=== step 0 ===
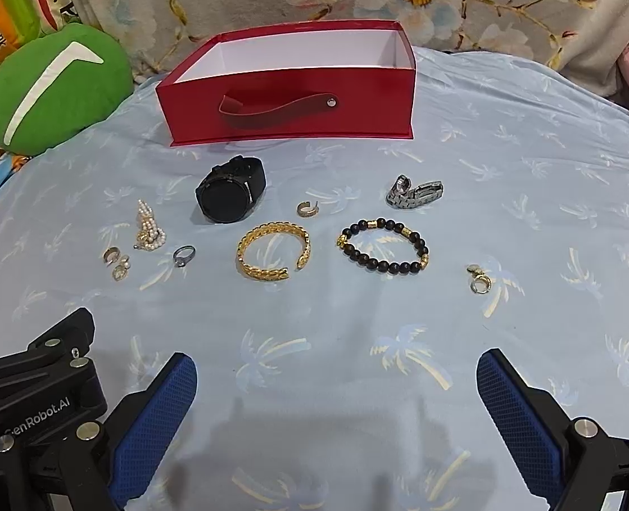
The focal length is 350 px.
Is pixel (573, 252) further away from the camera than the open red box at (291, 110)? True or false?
false
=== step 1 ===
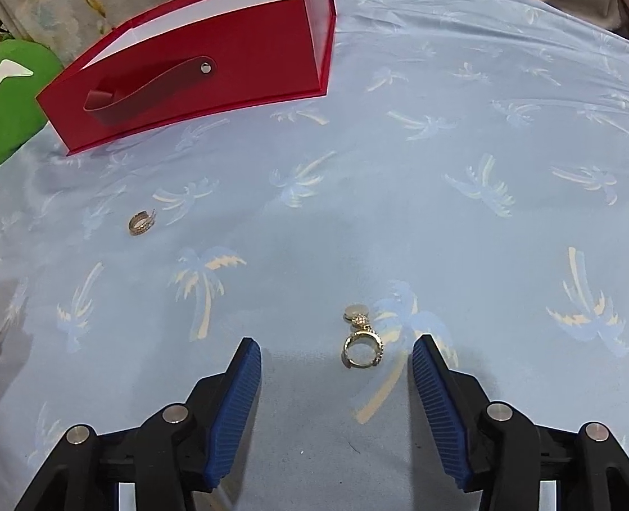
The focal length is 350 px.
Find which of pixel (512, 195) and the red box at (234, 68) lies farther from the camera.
the red box at (234, 68)
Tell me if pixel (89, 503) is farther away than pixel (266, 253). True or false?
false
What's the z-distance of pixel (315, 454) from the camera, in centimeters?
10.5 cm
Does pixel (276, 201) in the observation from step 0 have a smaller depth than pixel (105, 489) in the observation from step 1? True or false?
false
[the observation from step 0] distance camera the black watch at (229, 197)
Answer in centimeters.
29.5 cm
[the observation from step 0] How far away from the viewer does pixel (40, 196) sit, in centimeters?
40.3 cm
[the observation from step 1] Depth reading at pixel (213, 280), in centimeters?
16.5 cm
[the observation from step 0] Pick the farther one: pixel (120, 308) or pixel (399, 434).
pixel (120, 308)
